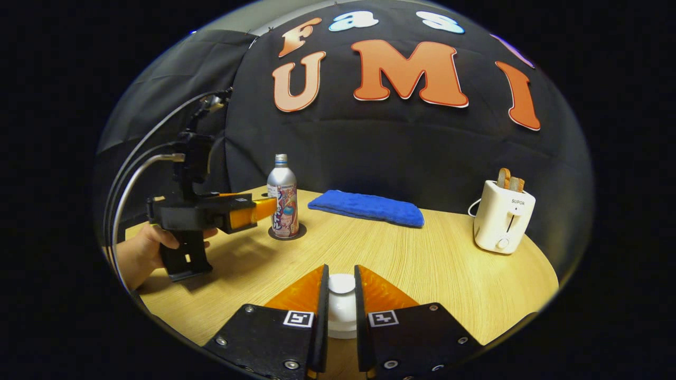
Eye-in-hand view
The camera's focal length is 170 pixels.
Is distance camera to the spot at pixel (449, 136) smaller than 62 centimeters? Yes.
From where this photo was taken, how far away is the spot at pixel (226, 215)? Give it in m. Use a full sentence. The z-distance from the camera to the spot at pixel (226, 215) is 0.170 meters.
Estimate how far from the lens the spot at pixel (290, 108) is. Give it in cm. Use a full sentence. From the viewpoint of this photo, the spot at pixel (290, 108) is 59.9 centimeters away.
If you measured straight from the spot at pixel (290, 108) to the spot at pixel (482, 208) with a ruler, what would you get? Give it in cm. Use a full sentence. As the crow flies, the spot at pixel (290, 108) to the spot at pixel (482, 208) is 78.2 centimeters.
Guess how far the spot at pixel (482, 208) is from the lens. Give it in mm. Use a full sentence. Along the camera's viewing axis, the spot at pixel (482, 208) is 320 millimeters out.
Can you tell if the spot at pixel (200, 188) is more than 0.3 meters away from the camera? Yes.
